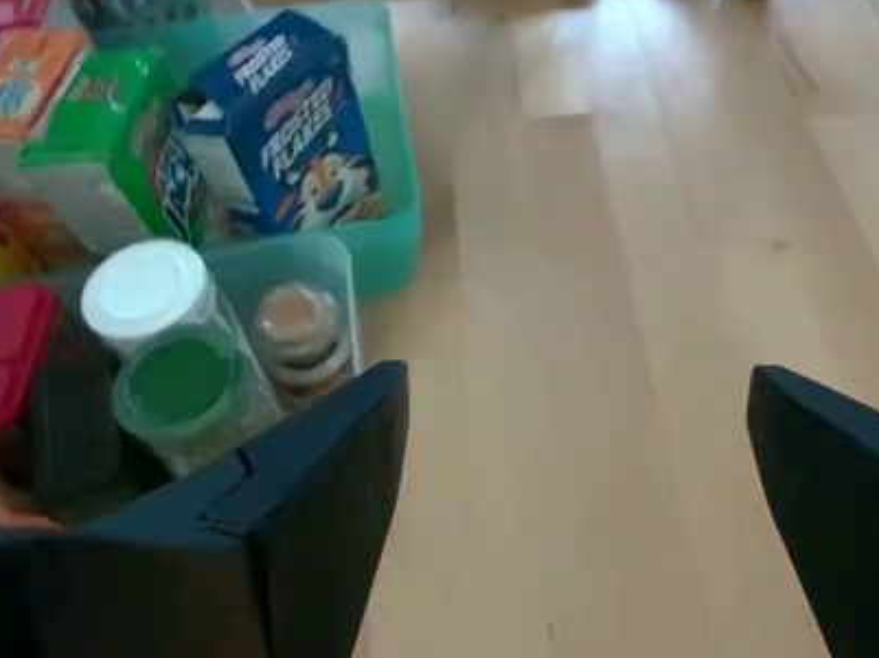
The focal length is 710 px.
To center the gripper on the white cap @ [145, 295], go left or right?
left
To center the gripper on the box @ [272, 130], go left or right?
left
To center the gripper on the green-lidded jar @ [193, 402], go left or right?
left
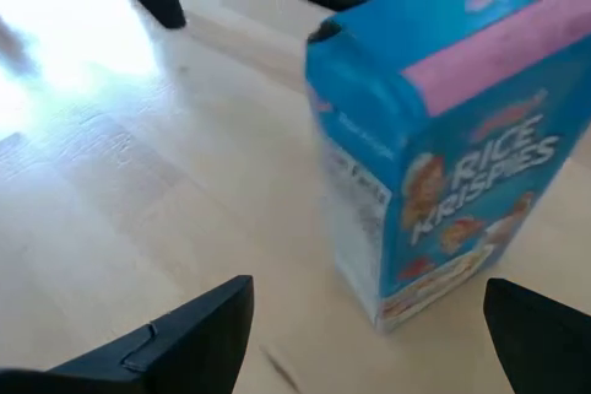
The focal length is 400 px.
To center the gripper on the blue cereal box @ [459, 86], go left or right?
right
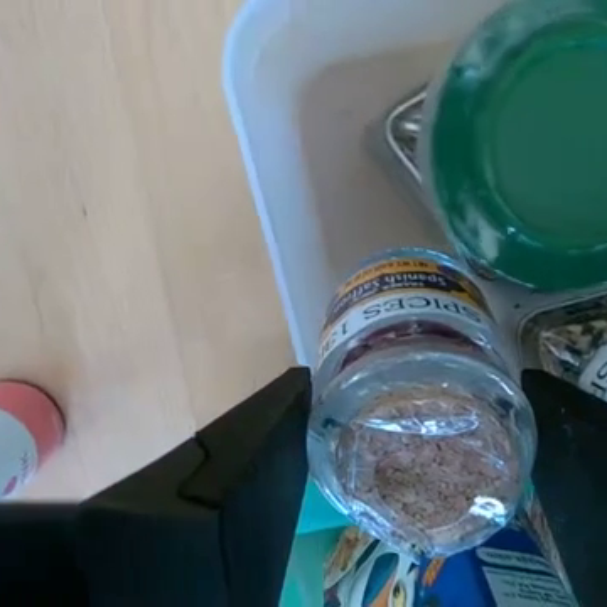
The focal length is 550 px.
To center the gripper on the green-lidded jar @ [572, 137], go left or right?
right
